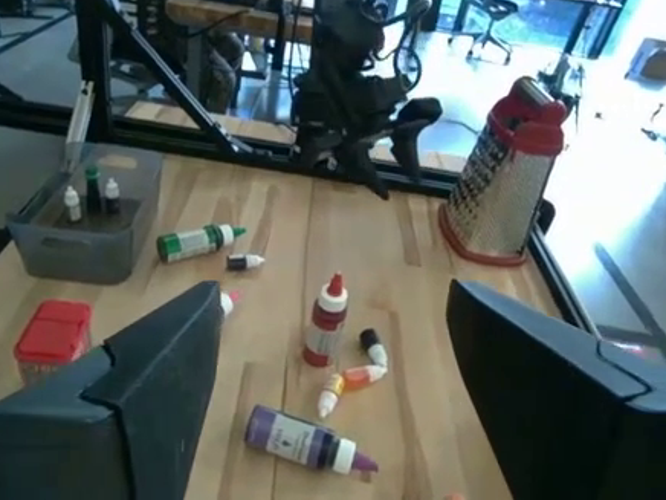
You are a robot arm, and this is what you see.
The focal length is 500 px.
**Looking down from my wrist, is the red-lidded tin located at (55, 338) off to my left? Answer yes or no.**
Yes

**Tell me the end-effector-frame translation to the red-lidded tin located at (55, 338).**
21.5 cm left / 18.3 cm down / 25.7 cm forward

